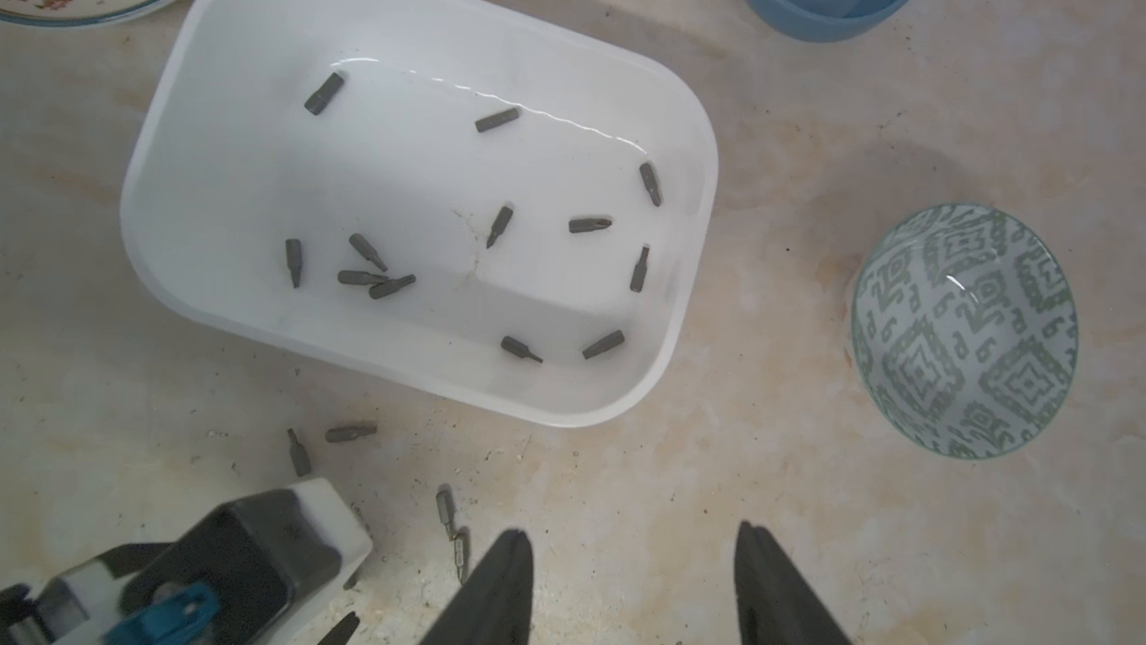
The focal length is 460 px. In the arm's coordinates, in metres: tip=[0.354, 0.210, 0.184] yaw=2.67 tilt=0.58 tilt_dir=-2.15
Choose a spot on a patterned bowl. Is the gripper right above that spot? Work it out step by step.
Patterned bowl: at (962, 303)
Where the gripper would land: (622, 419)
Gap right in the image ≈ 0.203 m
Gap up in the image ≈ 0.052 m
Image right, in the arm's axes = (cos(yaw), sin(yaw)) = (cos(2.67), sin(2.67)) = (-0.891, 0.454)
Image up, in the arm's axes = (-sin(yaw), cos(yaw)) = (-0.454, -0.891)
Move = gap right · image right + gap up · image up = 0.203 · (-0.891, 0.454) + 0.052 · (-0.454, -0.891) = (-0.204, 0.046) m
Target = tip + move = (0.354, 0.210) + (-0.204, 0.046) = (0.150, 0.256) m
Length of the move = √((-0.204)² + 0.046²) = 0.209 m
Lined up (within 0.02 m)? 0.209 ≥ 0.02, so no
